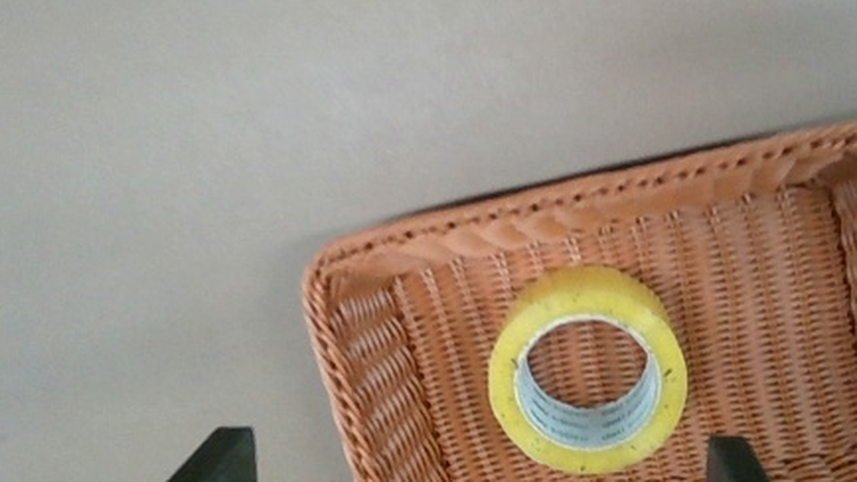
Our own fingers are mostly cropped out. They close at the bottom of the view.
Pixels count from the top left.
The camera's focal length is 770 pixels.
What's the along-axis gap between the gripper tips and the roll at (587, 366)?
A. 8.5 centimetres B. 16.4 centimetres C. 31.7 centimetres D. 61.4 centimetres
C. 31.7 centimetres
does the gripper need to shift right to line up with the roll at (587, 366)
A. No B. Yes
B. Yes
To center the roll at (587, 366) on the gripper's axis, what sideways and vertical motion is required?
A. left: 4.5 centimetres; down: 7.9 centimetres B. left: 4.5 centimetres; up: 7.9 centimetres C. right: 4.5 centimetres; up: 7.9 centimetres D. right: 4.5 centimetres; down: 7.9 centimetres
D. right: 4.5 centimetres; down: 7.9 centimetres
